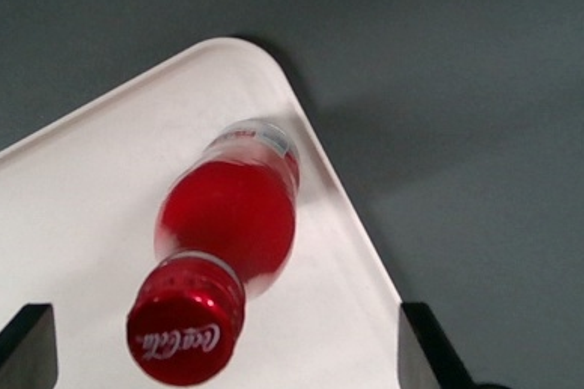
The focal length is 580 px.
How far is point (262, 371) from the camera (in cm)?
33.2
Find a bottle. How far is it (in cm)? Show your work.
Position in the image: (228, 213)
Endpoints: (156, 218), (270, 284)
Span in pixels = √((270 - 156)² + (284 - 218)²) = 132 px
Real span ≈ 4.5 cm
Distance from the camera = focal length · real span / span in pixels = 580 · 4.5 / 132 = 19.8 cm
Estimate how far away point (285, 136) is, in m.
0.309
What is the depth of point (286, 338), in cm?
32.9
